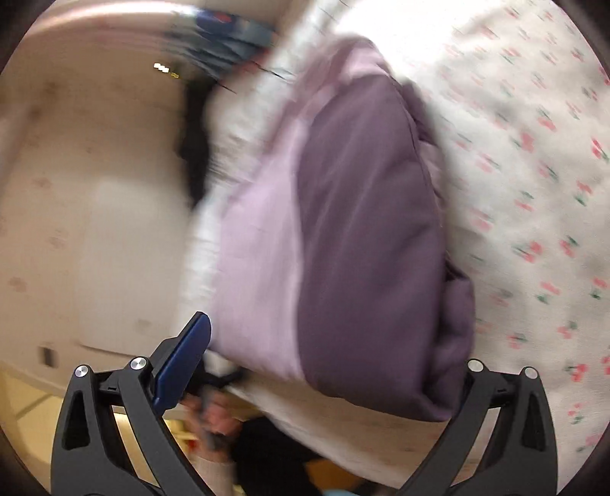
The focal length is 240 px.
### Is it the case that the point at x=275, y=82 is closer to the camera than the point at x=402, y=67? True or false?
False

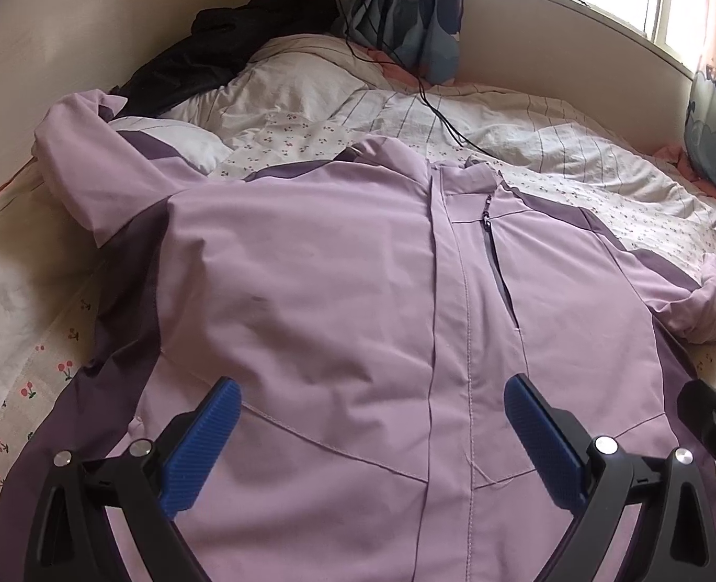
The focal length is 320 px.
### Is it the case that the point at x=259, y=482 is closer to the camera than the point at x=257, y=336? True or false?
True

